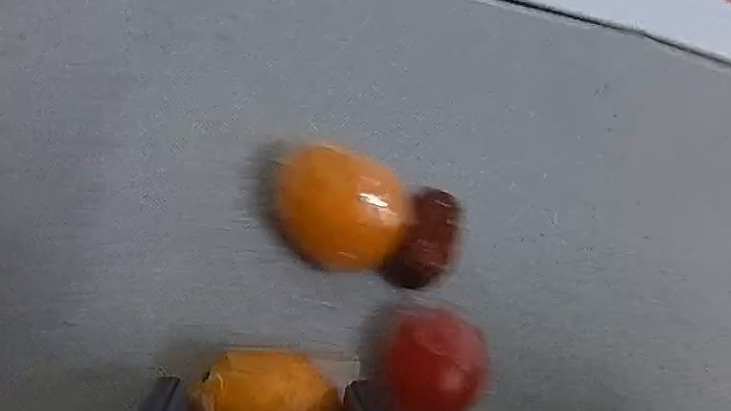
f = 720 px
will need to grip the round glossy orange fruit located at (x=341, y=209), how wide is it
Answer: I'd estimate 4.1 centimeters.
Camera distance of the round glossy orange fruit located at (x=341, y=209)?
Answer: About 20.3 centimeters.
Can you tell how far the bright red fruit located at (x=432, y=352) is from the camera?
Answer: Close to 18.9 centimeters.
